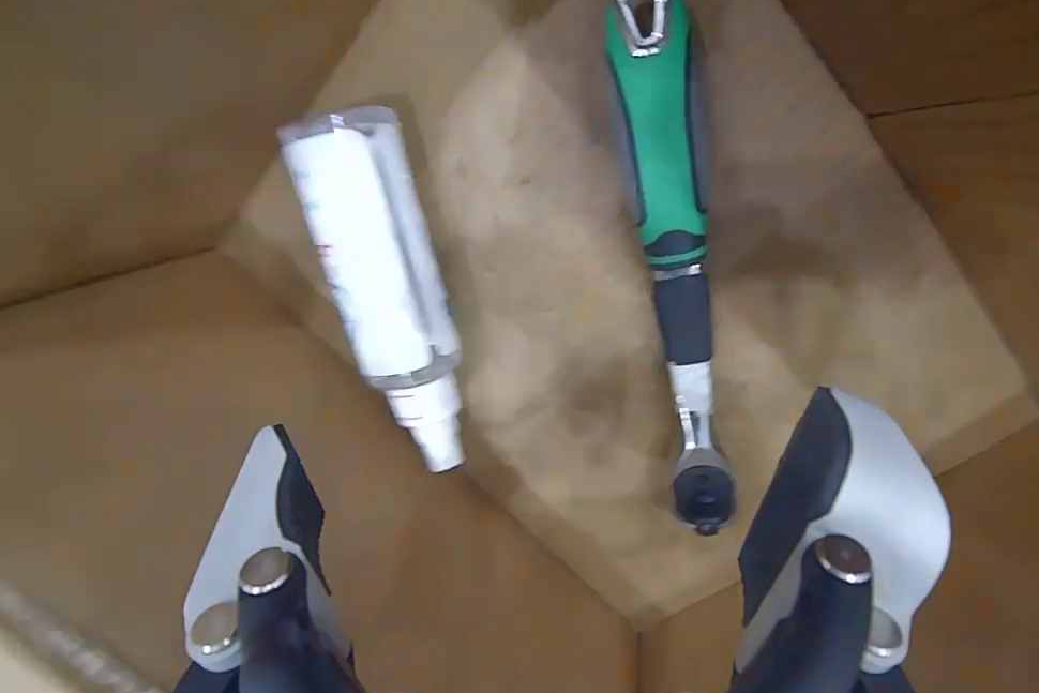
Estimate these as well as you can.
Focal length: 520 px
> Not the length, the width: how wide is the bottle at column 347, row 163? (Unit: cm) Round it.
4 centimeters
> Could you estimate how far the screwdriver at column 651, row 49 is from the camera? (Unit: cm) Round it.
15 centimeters
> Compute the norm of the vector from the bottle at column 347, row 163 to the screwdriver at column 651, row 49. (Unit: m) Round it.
0.10 meters
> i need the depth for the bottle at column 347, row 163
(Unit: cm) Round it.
17 centimeters
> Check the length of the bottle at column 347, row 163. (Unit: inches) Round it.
6 inches
